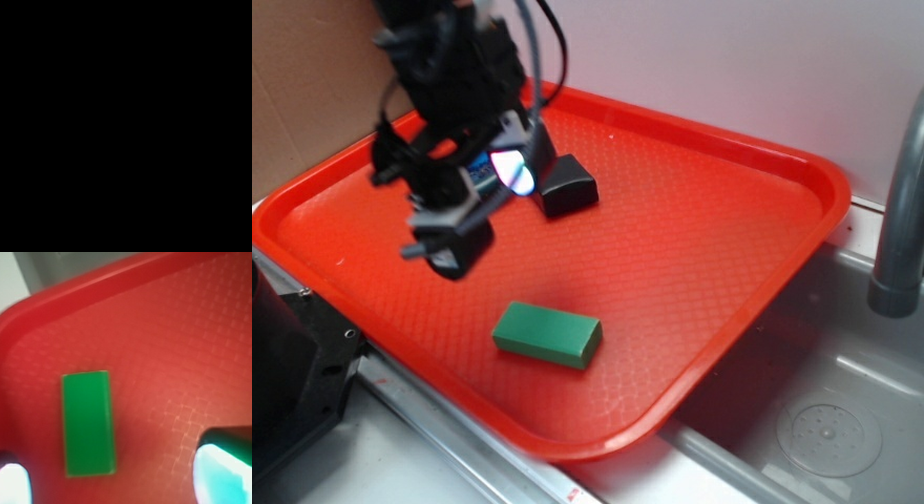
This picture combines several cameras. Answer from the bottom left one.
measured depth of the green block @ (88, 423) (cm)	13.4
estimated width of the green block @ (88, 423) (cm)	2.9
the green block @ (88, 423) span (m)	0.060
